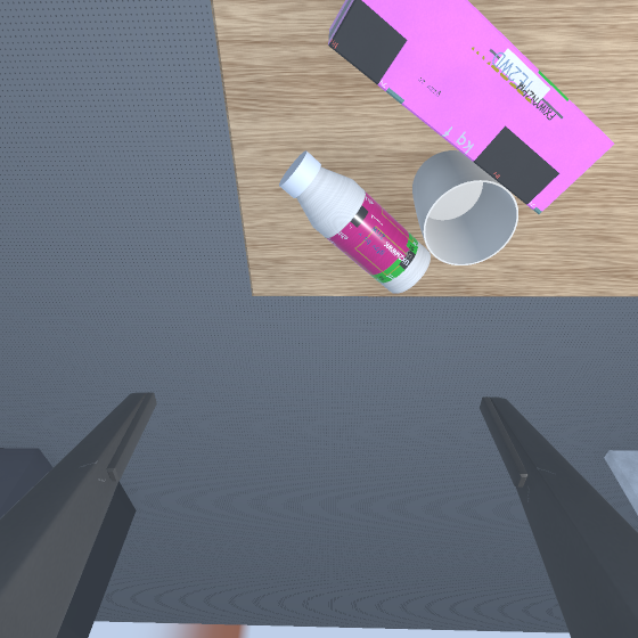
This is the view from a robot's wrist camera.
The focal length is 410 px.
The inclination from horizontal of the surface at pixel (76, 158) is 0°.
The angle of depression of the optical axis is 52°.
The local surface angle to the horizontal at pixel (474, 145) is 0°.
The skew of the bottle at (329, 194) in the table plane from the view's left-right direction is 42°.
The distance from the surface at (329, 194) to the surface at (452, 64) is 11.7 cm.
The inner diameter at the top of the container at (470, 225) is 5.5 cm.
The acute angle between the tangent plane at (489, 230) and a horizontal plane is 88°.
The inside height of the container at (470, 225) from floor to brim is 6.2 cm.
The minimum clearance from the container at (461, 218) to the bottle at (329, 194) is 1.3 cm.
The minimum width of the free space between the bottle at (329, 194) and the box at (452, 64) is 6.2 cm.
